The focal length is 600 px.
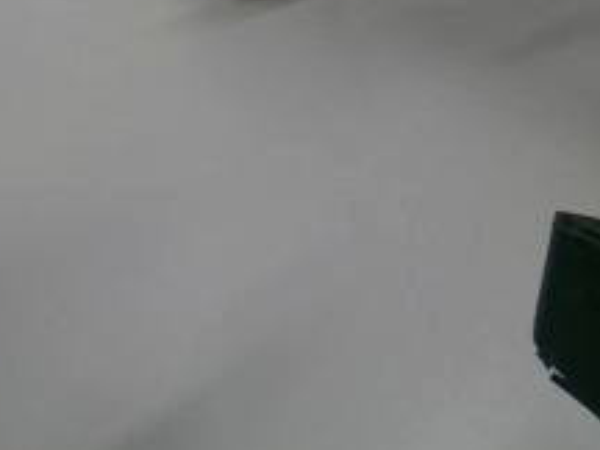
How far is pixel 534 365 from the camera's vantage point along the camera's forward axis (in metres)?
0.18

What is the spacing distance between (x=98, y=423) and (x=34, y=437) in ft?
0.05

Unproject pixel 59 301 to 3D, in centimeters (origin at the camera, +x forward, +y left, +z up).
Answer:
(16.0, 6.7, -2.2)

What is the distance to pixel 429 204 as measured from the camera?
223 mm

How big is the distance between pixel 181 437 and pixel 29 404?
38 mm

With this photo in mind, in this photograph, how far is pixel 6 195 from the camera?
182 mm

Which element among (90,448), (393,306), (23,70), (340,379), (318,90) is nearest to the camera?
(90,448)

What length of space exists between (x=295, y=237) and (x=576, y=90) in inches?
6.96

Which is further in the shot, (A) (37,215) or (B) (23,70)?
(B) (23,70)

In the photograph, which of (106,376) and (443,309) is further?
(443,309)

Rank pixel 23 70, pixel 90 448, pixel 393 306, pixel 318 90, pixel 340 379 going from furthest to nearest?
pixel 318 90
pixel 23 70
pixel 393 306
pixel 340 379
pixel 90 448

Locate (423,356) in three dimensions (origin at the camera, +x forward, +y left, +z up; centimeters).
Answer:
(17.7, -3.3, -3.6)

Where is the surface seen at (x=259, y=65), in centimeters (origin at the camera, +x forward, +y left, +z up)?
(26.4, 1.8, 7.0)

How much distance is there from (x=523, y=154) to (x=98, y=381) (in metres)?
0.19

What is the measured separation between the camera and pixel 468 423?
167 millimetres

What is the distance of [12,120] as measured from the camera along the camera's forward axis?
0.676 feet

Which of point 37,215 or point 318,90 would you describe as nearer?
point 37,215

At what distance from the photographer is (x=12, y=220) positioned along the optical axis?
175 millimetres

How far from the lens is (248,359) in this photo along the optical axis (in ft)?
0.54

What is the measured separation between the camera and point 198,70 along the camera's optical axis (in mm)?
252

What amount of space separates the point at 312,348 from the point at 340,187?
6.9 centimetres

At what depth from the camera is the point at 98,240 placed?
0.18 m

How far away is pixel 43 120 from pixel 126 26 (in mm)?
79
